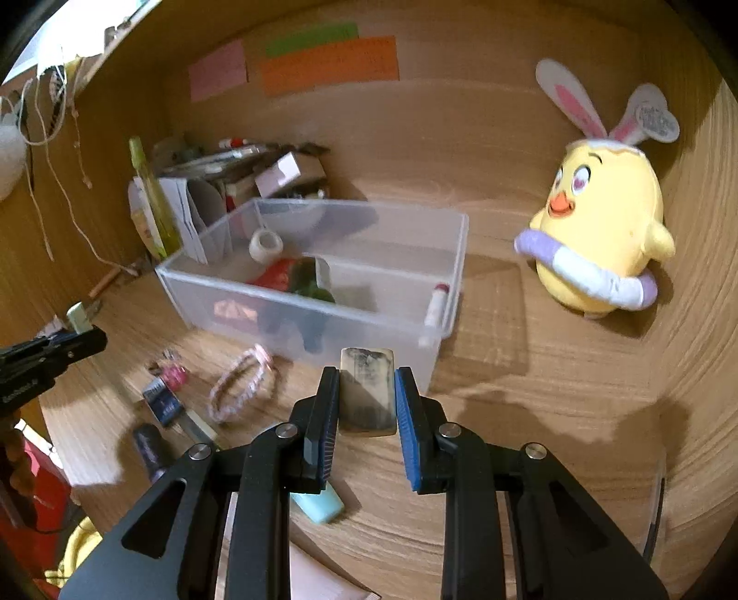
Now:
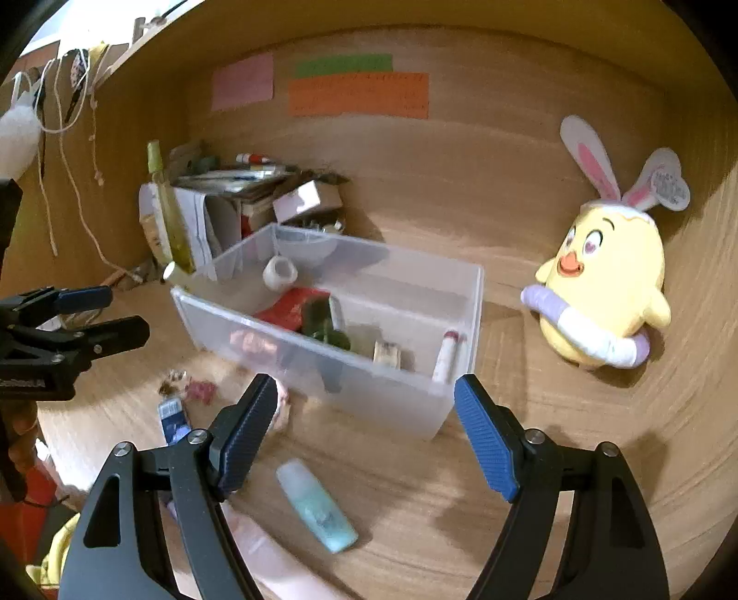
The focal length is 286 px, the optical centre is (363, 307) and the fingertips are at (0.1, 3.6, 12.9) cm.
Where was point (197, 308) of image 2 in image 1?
[182, 281]
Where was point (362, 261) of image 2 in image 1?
[348, 227]
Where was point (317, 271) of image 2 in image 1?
[304, 242]
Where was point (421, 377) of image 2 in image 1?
[411, 323]
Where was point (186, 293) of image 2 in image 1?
[171, 270]
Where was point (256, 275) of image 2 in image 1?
[243, 251]
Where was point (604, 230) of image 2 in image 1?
[591, 165]
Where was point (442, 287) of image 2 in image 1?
[429, 243]
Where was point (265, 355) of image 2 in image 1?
[247, 322]
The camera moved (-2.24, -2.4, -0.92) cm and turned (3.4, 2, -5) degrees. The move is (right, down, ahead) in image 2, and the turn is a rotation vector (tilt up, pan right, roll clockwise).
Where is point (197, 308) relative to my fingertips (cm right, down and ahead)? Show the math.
In image 1: (182, 281)
Lens distortion: too large to triangulate
Depth ≈ 21.5 cm
Right of the camera ≈ -14.2 cm
Down from the camera ≈ 0.1 cm
Offset = (right, down, depth) - fingertips = (-14.2, 0.1, 21.5) - (0.1, 3.6, 12.9) = (-14.3, -3.5, 8.6) cm
Between the fingers? no
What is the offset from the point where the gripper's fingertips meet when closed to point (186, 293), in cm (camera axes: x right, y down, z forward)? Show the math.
In image 1: (171, 270)
Lens distortion: too large to triangulate
Depth ≈ 22.2 cm
Right of the camera ≈ -16.0 cm
Down from the camera ≈ -1.2 cm
Offset = (right, down, depth) - fingertips = (-16.0, -1.2, 22.2) - (0.1, 3.6, 12.9) = (-16.1, -4.8, 9.3) cm
Between the fingers? no
